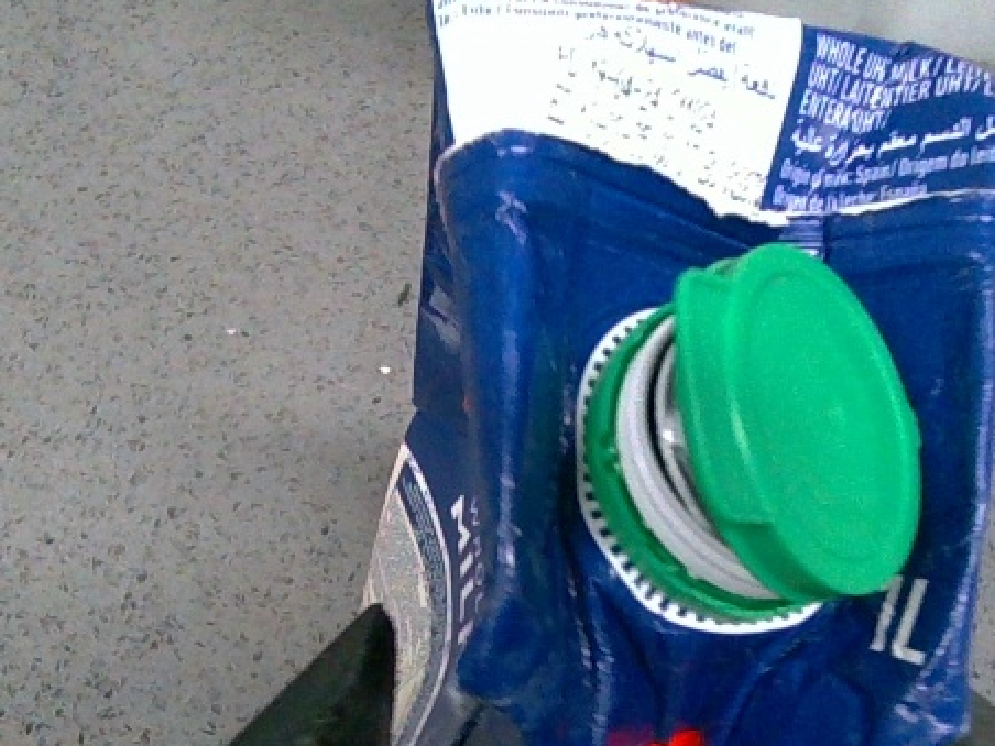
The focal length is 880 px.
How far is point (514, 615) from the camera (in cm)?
7.3
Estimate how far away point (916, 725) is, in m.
0.08
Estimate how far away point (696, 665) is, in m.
0.08
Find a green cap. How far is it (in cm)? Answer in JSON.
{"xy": [797, 412], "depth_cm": 6.9}
